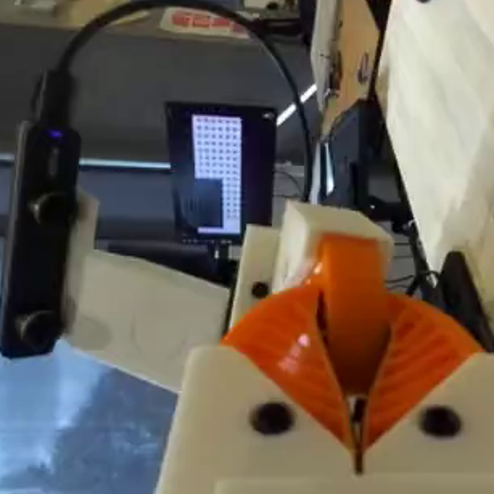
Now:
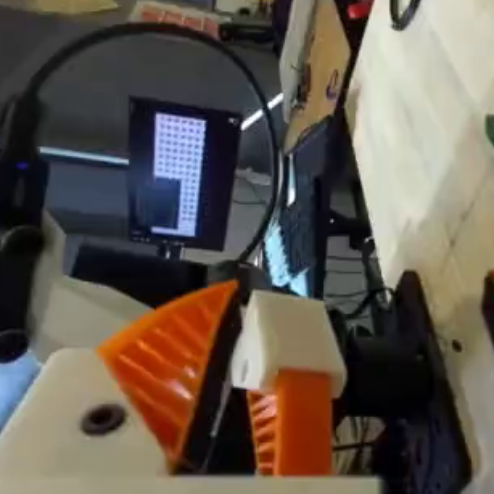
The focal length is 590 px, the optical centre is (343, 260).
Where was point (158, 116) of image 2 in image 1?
[194, 118]
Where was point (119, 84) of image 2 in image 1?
[155, 90]
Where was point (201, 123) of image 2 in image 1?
[237, 121]
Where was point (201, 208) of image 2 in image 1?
[244, 205]
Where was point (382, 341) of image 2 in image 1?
hidden
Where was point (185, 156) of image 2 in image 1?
[224, 155]
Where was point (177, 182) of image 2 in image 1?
[219, 181]
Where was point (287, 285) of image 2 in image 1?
hidden
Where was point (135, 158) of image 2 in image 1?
[176, 161]
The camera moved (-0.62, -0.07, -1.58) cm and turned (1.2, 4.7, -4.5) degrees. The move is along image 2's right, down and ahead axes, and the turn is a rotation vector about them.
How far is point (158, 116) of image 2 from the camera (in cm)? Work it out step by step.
In image 1: (194, 118)
Lens distortion: small
With the camera's turn undone = (194, 118) rotated by (-1.2, -4.7, 4.5) degrees = (154, 114)
Disparity in x = 154 - 158 = -4 px, too small to triangulate
Depth by eye ≈ 190.1 cm
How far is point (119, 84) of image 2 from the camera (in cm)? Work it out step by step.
In image 1: (155, 90)
Lens distortion: small
With the camera's turn undone = (155, 90) rotated by (-1.2, -4.7, 4.5) degrees = (116, 82)
Disparity in x = 116 - 119 = -3 px, too small to triangulate
Depth by eye ≈ 306.1 cm
